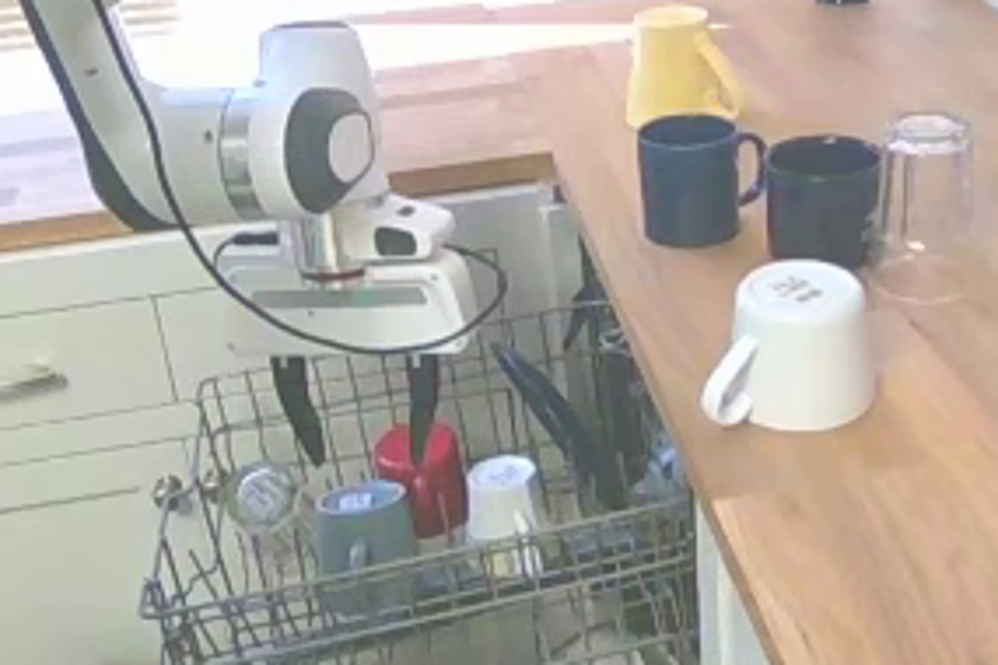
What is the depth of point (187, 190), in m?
0.920
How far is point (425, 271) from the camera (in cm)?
102.2
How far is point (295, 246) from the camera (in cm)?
101.9
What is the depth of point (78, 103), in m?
0.884
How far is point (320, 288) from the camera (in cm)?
105.3
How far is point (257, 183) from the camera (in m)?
0.909
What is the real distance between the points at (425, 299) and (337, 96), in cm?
17.9
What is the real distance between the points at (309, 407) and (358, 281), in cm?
12.2
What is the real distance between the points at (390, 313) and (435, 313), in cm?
3.6
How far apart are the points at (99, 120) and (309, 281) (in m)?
0.218
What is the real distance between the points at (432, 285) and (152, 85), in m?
0.245
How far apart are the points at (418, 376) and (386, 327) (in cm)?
4.7
